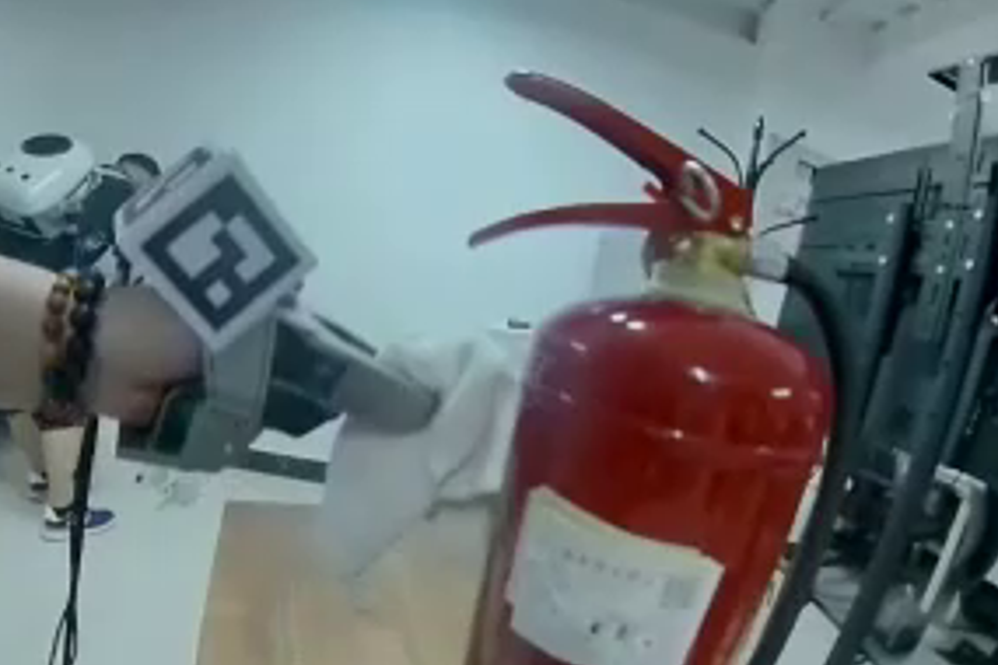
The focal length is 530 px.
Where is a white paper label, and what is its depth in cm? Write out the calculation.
Location: (611, 603)
Endpoints: (515, 559), (696, 633)
Span in pixels = √((696 - 515)² + (633 - 559)²) = 196 px
Real span ≈ 7.1 cm
Depth = focal length · real span / span in pixels = 530 · 7.1 / 196 = 19.2 cm
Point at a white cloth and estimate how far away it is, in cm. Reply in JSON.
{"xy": [386, 477], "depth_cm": 31.4}
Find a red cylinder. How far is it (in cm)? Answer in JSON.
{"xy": [674, 421], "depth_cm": 16.3}
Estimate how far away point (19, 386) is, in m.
0.198
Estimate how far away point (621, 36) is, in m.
2.198
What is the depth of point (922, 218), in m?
0.900
